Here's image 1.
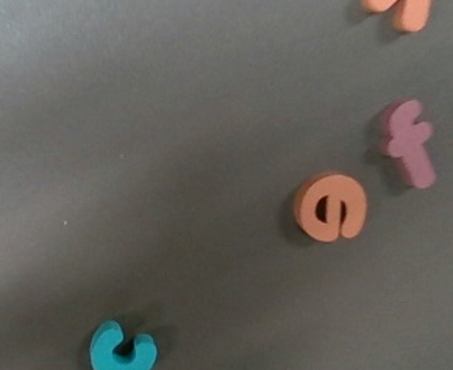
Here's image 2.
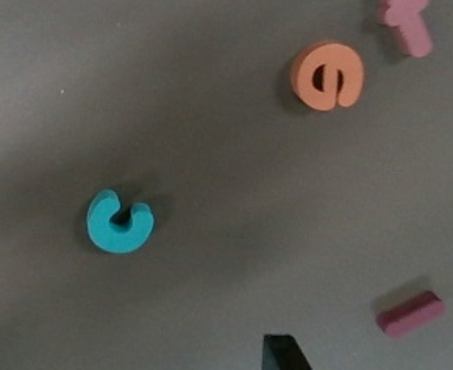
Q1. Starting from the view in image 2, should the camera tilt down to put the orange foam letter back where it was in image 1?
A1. no

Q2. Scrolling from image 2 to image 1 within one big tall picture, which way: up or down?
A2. up

